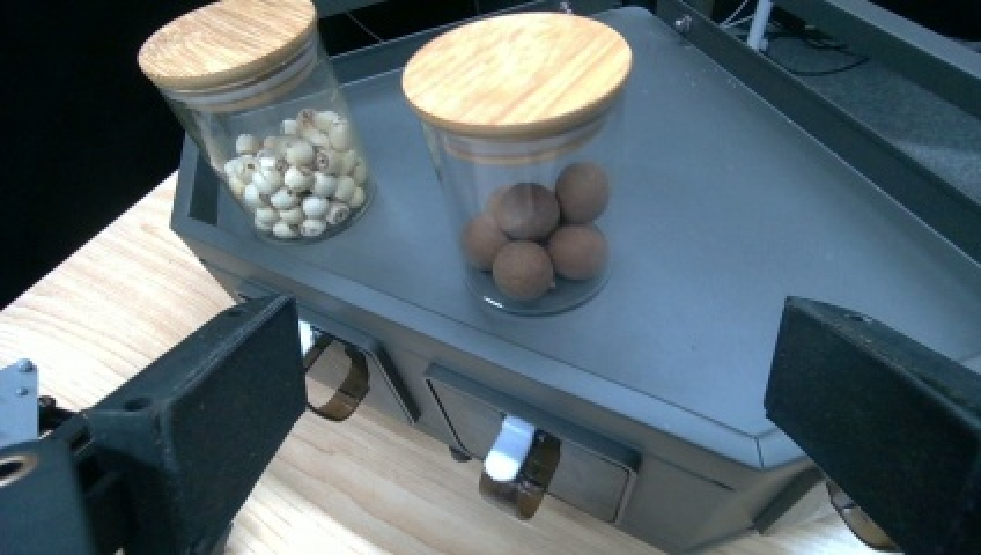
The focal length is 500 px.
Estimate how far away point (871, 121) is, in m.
1.349
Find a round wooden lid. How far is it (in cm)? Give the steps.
Location: (517, 75)
Opposite edges: (403, 74), (628, 74)
Size in pixels = 628 − 403 = 225 px
Actual size ≈ 6.6 cm
Depth = focal length × actual size ÷ size in pixels = 500 × 6.6 ÷ 225 = 14.7 cm
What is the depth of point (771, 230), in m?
0.206
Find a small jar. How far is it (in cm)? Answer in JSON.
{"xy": [237, 65], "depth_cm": 17.1}
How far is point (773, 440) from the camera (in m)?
0.136
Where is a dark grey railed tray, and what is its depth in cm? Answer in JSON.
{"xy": [748, 223], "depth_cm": 21.0}
